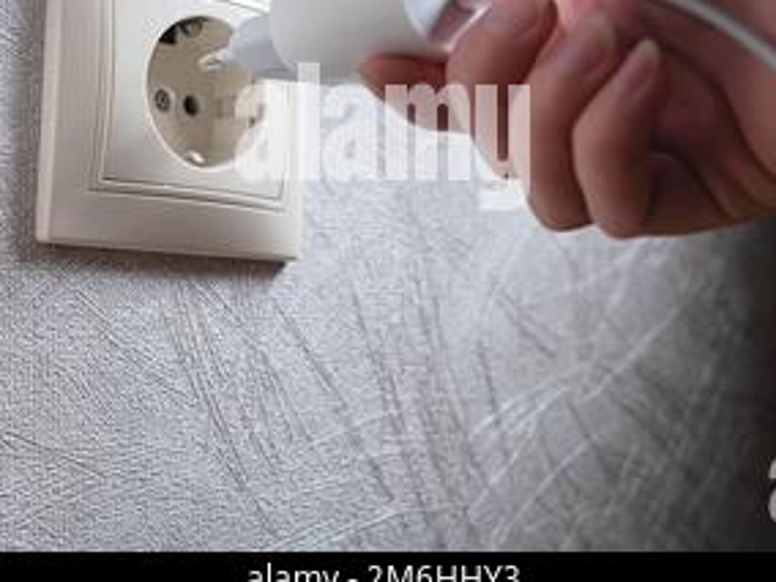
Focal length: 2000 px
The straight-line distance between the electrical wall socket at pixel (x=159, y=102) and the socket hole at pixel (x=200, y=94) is 15 mm.
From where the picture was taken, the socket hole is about 529 mm away.
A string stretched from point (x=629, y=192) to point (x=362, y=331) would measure 119 mm.
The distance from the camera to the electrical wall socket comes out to 519 mm.
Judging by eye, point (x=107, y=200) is 499 mm from the camera.
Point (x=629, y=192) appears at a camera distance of 481 mm.
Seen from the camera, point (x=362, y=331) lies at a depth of 572 mm.
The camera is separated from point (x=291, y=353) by 551 mm.
